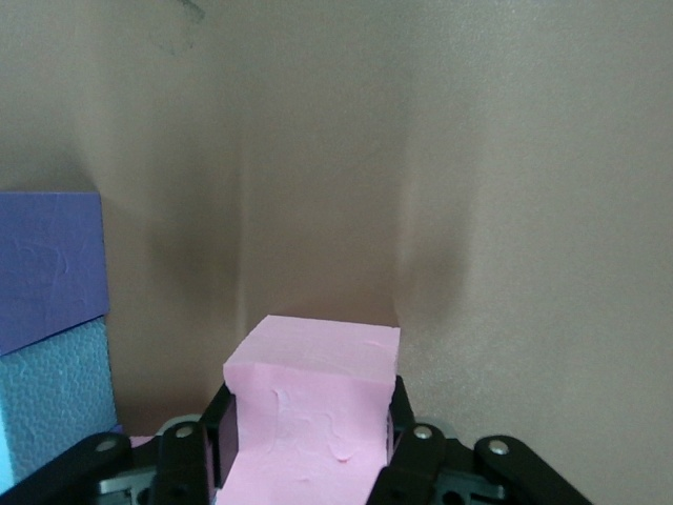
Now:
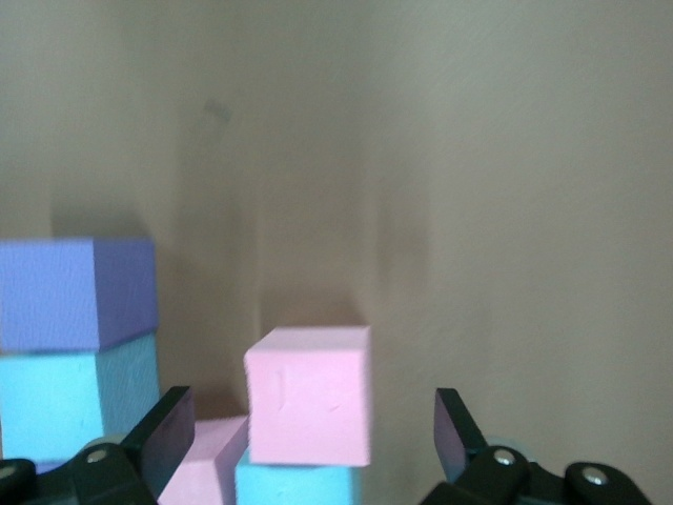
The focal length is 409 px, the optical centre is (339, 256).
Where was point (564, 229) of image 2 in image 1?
out of view
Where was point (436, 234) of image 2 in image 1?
[502, 198]
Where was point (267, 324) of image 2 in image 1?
[257, 313]
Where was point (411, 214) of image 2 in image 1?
[467, 167]
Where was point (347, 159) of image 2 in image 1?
[376, 81]
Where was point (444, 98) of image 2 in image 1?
out of view
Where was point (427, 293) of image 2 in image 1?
[482, 283]
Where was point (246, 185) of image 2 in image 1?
[228, 118]
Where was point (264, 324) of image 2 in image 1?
[252, 315]
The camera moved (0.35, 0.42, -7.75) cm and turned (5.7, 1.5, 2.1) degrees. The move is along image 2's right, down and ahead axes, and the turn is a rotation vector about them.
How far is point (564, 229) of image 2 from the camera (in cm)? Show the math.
In image 1: out of view, so can't triangulate
Depth by eye ≈ 24.4 cm
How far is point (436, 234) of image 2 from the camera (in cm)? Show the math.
In image 1: (502, 198)
Lens distortion: small
Without the rotation = (502, 198) rotated by (-5.7, -1.5, -2.1) degrees = (487, 234)
Parallax in x = 487 − 436 = 51 px
Pixels from centre = 487 − 339 = 148 px
Depth = (focal length × move right − pixels from centre × move ahead) / parallax = (409 × 0.35 − 148 × (-7.75)) / 51 = (143.15 − (-1147)) / 51 = 1290.15 / 51 = 25.3 cm
